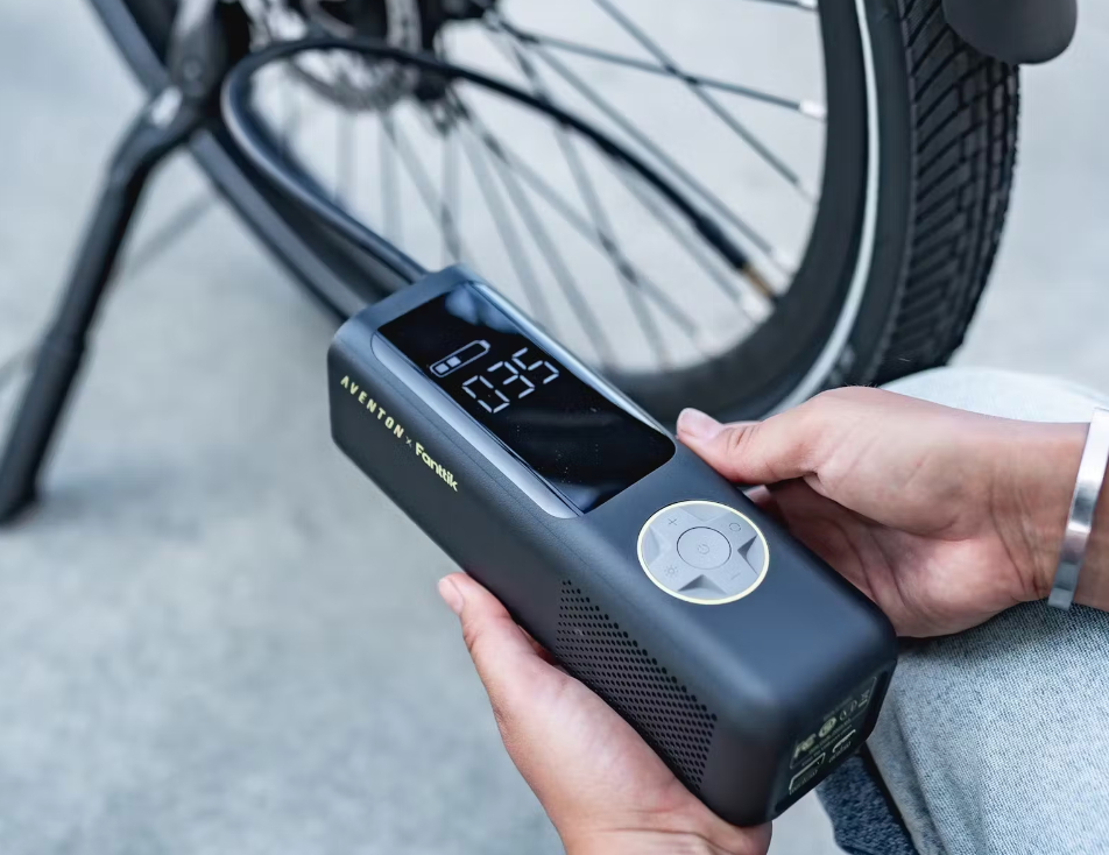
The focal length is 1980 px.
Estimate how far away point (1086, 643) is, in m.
0.532
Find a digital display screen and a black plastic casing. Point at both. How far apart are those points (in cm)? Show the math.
Digital display screen: pixel (528, 397), depth ≈ 56.4 cm
Black plastic casing: pixel (613, 607), depth ≈ 51.7 cm
Difference across the image ≈ 6.0 cm
Depth difference = 56.4 − 51.7 = 4.7 cm
Total distance = √(difference across the image² + depth difference²) = √(6.0² + 4.7²) = 7.6 cm
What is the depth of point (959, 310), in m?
0.658
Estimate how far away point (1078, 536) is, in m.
0.525
